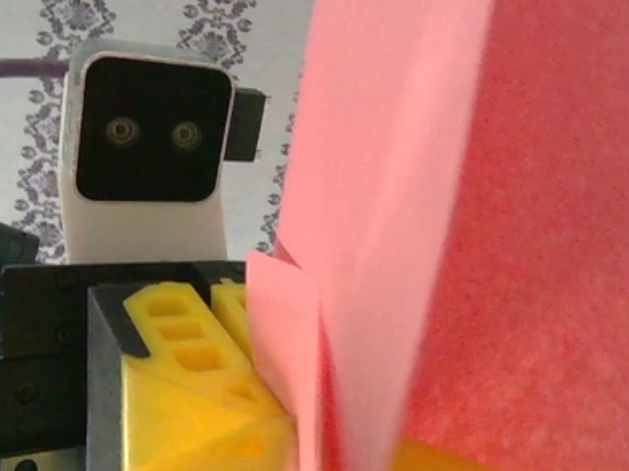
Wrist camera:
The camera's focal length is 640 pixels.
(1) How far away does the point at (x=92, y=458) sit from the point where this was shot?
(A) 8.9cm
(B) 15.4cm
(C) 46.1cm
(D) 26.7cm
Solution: B
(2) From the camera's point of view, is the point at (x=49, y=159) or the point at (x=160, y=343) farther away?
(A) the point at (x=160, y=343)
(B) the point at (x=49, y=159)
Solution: B
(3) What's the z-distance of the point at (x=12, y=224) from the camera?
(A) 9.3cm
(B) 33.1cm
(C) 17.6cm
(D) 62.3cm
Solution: D
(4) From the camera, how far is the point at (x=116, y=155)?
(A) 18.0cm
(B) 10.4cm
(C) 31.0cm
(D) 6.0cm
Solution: A
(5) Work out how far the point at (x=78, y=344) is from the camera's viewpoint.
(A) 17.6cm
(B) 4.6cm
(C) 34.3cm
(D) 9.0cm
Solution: A
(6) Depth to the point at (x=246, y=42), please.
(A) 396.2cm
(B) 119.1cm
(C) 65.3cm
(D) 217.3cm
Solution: C
